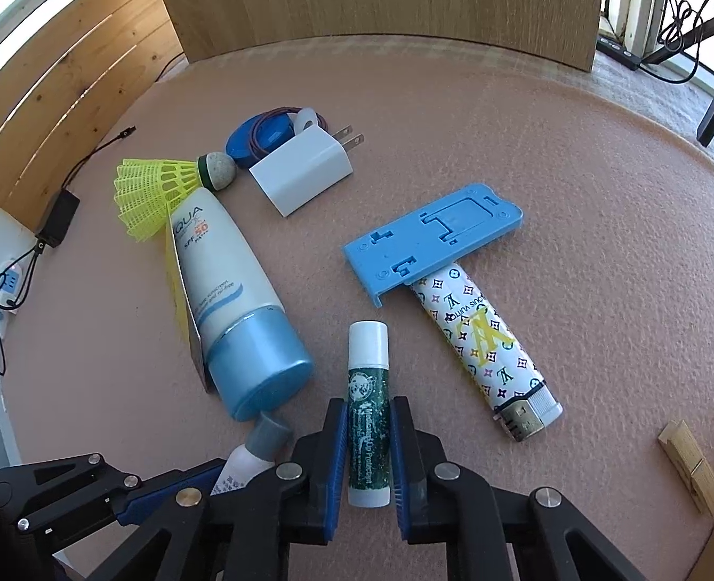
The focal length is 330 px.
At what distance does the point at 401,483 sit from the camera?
2.80 inches

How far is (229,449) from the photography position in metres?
0.134

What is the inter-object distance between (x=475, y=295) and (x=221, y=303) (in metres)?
0.103

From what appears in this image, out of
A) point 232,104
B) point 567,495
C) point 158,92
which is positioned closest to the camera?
point 567,495

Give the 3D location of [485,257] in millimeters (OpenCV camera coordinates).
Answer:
(57, -16, 139)

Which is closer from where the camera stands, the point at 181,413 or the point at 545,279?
the point at 545,279

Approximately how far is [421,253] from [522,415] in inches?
2.90

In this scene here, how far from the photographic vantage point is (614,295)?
0.379ft

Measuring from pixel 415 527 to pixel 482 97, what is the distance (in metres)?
0.235

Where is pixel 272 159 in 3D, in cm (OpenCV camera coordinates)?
(-4.7, -7.3, 16.9)

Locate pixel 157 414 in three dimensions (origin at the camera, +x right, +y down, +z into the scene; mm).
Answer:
(-115, 67, 153)

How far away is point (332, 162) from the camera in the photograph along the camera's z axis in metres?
0.167

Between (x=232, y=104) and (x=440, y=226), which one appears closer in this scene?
(x=440, y=226)

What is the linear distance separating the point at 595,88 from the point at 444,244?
212 millimetres

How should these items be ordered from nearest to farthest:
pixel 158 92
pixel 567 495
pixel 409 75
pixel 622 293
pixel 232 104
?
pixel 567 495 < pixel 622 293 < pixel 409 75 < pixel 232 104 < pixel 158 92

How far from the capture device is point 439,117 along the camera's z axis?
0.604 feet

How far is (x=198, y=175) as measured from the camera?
0.188m

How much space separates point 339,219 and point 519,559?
0.161m

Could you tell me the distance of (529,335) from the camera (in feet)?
0.395

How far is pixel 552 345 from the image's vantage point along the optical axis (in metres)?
0.116

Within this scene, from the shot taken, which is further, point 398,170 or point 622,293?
point 398,170

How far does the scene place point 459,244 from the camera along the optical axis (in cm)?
12.9

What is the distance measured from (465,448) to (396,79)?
0.245m
